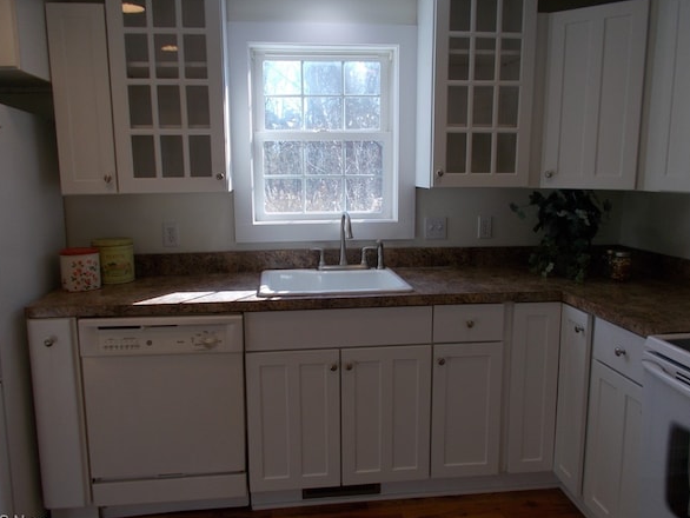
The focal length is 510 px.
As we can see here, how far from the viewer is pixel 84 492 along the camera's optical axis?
2002mm

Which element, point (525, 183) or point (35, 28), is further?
point (525, 183)

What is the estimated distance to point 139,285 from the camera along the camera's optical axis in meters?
2.22

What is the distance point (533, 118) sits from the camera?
2.27 metres

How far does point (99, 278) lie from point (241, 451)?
0.93 m

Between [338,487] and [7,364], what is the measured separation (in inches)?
53.6

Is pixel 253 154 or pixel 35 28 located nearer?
pixel 35 28

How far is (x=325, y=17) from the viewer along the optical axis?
236cm

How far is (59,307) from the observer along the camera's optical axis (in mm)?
1886

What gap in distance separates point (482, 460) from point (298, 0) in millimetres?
2183

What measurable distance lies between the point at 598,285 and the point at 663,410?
782mm

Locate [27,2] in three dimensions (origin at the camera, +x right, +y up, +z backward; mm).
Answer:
(-1149, 928, -1865)

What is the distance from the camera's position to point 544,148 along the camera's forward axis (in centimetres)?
228

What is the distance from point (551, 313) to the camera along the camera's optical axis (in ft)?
6.79

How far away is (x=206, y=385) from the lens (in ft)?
6.53

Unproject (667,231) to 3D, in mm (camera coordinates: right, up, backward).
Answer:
(1504, 129, -2384)

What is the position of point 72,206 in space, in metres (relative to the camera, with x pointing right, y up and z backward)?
(-1.25, 0.24, -2.36)

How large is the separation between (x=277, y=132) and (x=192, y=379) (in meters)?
1.21

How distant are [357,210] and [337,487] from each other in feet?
4.26

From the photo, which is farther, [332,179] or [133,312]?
[332,179]

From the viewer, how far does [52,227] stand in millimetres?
2210
